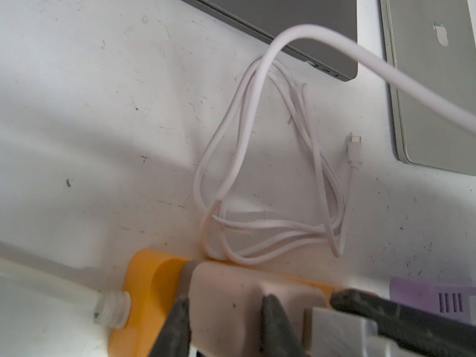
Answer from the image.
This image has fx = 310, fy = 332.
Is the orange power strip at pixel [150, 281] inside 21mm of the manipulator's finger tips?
no
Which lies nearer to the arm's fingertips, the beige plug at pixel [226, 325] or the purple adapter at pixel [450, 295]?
The beige plug is the nearer one.
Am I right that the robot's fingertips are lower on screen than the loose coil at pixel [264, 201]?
Yes.
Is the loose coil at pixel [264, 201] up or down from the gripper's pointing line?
In gripper coordinates, the vertical direction toward the loose coil at pixel [264, 201] is down.
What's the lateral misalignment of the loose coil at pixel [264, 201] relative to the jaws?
My estimate is 28mm right.
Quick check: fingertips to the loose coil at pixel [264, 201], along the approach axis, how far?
Something like 95mm.
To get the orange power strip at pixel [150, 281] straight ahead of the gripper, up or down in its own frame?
It's down.
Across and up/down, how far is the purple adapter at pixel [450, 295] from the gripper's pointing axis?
It's 178mm right and 123mm down in the gripper's frame.
